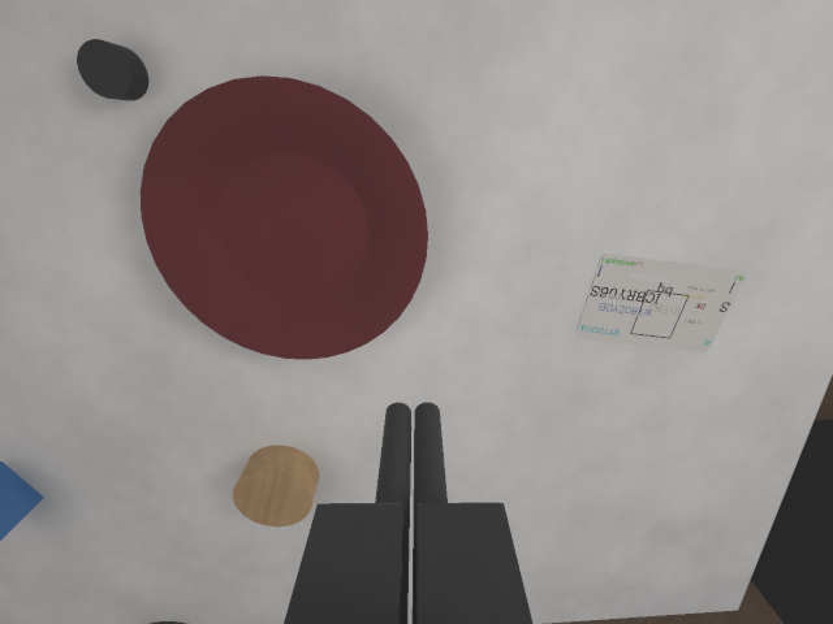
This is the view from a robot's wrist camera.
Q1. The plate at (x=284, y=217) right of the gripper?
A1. Nope

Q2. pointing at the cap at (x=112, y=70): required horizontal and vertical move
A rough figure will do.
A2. Left 5 inches, then up 4 inches

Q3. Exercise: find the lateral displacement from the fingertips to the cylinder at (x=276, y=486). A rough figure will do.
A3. Left 4 inches

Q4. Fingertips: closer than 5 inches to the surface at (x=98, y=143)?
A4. Nope

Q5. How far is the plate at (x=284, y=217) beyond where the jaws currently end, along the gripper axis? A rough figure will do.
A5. 4 inches

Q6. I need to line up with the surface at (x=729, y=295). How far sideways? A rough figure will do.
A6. Right 7 inches

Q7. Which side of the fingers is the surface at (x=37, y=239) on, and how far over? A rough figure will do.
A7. Left 8 inches

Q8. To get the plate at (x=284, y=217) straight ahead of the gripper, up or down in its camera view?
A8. Up

